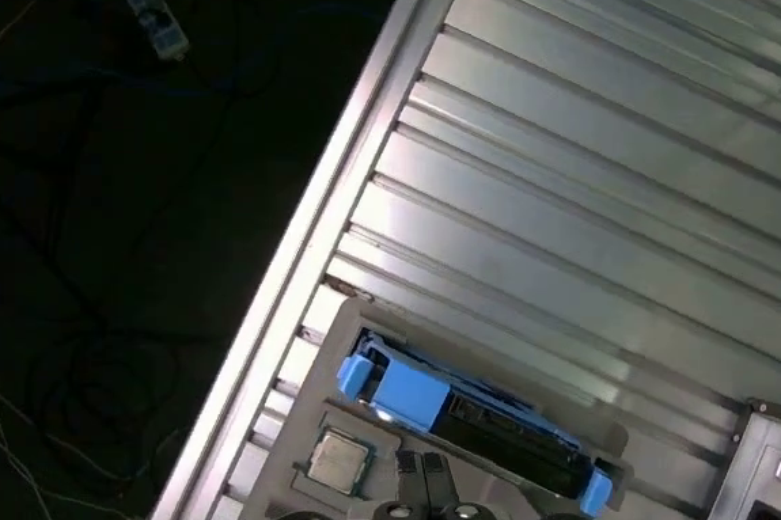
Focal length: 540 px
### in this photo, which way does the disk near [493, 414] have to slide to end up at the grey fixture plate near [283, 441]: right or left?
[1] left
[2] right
[1]

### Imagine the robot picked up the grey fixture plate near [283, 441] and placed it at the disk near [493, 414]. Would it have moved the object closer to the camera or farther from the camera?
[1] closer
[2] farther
[1]

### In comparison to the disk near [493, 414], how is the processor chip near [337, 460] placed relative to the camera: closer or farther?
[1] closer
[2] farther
[2]

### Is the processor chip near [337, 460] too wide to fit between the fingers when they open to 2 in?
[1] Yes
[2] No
[2]

